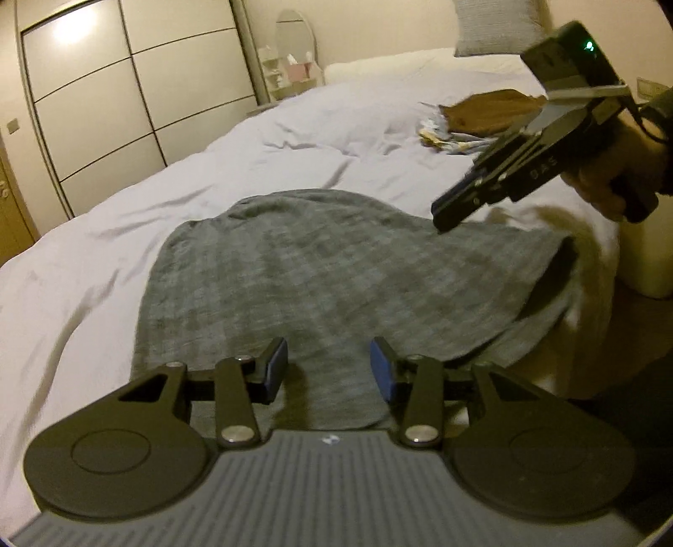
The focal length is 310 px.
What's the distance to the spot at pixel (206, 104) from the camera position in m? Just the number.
1.824
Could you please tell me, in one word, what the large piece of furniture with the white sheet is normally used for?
Sleeping
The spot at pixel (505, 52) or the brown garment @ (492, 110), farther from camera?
spot at pixel (505, 52)
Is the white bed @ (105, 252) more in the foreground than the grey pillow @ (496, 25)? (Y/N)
Y
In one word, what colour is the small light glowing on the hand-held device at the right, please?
Green
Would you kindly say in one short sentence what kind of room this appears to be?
It appears to be a bedroom.
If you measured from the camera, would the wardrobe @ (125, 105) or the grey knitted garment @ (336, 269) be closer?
grey knitted garment
